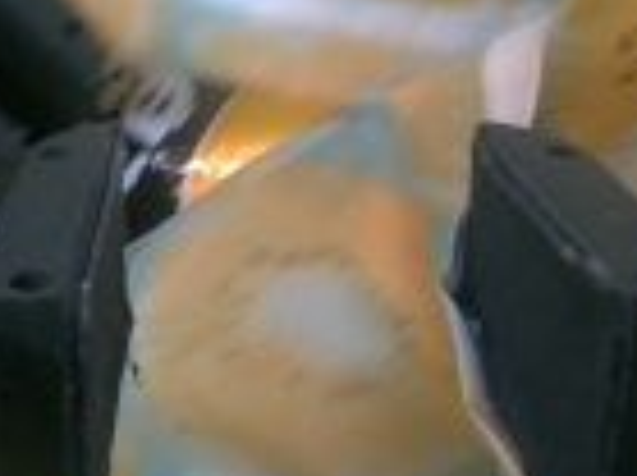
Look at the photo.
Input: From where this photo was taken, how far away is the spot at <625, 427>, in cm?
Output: 7.7 cm
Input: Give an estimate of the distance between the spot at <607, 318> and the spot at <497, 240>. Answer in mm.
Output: 19 mm
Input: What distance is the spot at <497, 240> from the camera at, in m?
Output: 0.093 m
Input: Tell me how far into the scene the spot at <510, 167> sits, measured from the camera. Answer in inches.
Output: 3.6 in
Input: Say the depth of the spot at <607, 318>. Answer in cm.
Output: 7.6 cm
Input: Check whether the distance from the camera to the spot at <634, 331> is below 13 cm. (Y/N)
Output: Y
